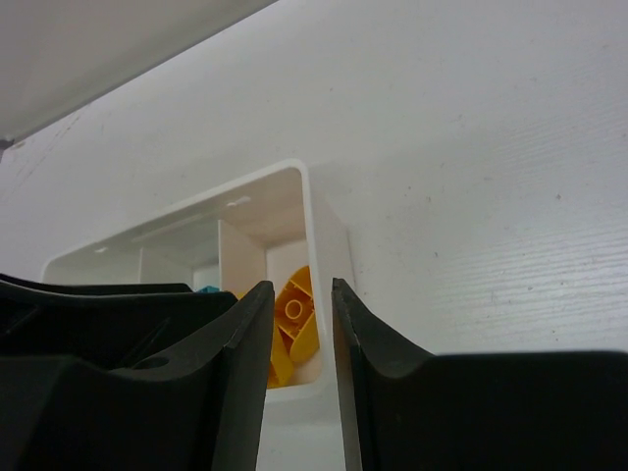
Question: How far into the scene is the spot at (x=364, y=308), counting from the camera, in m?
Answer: 0.111

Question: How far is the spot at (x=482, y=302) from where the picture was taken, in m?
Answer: 0.259

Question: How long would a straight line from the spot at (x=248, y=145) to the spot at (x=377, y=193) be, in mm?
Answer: 160

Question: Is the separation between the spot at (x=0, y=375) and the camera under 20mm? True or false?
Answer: false

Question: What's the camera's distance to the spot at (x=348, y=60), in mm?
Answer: 380

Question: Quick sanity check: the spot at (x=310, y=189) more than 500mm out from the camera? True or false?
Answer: false

